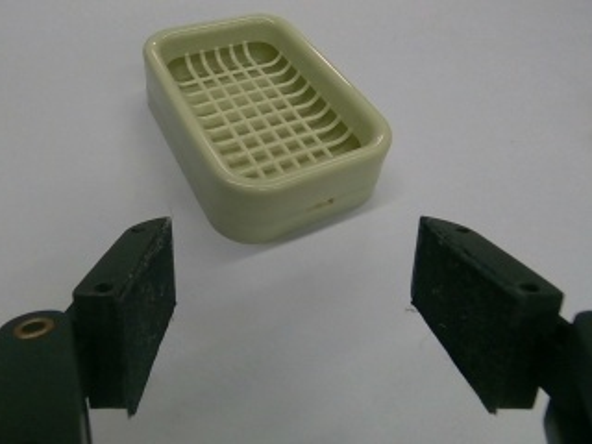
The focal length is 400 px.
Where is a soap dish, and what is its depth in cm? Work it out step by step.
Position in the image: (276, 134)
Edges: (178, 159), (342, 77)
Size in the image = √((342 - 178)² + (159 - 77)²) = 183 px
True size ≈ 8.8 cm
Distance from the camera = focal length × true size / size in the image = 400 × 8.8 / 183 = 19.2 cm
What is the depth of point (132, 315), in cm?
7.3
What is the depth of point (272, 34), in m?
0.223
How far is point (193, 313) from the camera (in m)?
0.153
